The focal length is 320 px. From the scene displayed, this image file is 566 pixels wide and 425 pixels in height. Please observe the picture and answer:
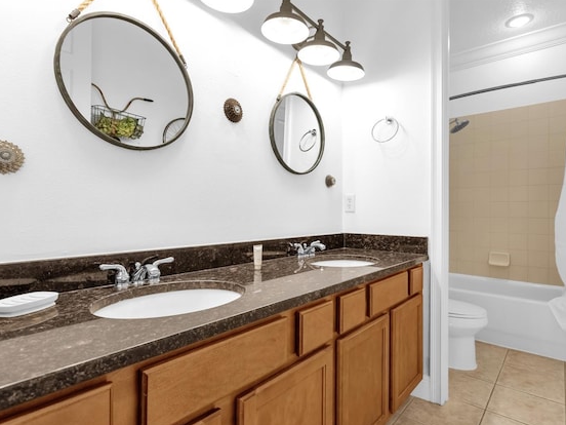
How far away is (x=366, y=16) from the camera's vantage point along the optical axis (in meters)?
2.17

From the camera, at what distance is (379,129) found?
2.12 metres

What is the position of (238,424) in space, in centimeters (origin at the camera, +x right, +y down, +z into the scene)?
(-11, 52, 80)

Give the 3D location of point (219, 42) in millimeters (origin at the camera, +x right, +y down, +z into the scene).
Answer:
(-288, -779, 1501)

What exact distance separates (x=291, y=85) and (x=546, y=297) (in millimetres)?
2768

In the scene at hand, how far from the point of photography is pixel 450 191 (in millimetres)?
3340

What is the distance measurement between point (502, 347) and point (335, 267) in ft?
6.61

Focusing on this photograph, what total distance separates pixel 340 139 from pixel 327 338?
1.52 m

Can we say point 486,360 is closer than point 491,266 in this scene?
Yes

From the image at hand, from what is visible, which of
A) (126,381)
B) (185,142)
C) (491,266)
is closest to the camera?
(126,381)

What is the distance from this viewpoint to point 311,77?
2.04 metres

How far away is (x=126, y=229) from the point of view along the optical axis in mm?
1185

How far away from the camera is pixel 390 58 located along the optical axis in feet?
6.77

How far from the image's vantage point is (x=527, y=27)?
2635 mm

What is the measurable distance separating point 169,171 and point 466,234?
9.86ft

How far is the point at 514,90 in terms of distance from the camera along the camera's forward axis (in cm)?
293

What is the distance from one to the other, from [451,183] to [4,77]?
349cm

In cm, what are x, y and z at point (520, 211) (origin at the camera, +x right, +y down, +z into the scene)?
(215, -1, 288)

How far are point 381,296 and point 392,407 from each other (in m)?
0.56

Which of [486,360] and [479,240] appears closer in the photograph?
[486,360]

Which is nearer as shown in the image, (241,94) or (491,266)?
(241,94)

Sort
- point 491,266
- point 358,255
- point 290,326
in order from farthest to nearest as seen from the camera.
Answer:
point 491,266 → point 358,255 → point 290,326

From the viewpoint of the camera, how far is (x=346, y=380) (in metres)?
1.21
